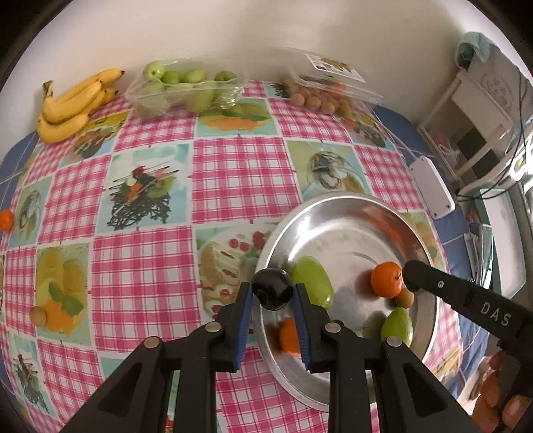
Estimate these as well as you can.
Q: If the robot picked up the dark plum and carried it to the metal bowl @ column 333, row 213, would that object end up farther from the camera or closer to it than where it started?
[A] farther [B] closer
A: [A]
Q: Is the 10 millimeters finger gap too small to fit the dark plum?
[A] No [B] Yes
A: [B]
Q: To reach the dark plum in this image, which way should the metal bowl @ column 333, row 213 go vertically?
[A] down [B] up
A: [A]
